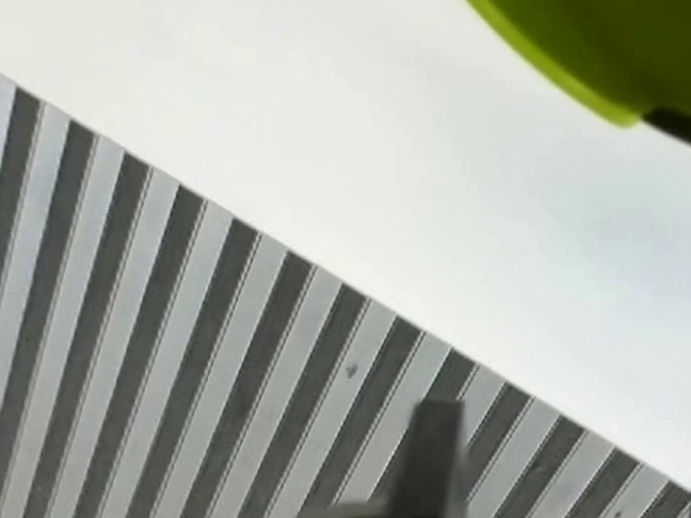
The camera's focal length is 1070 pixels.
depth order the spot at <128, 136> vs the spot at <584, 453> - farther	the spot at <584, 453>
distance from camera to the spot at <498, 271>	0.3m
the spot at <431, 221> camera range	0.3m
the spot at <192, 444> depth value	1.5m
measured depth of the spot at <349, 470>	1.4m
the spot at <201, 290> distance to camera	1.3m
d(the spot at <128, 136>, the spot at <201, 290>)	1.0m
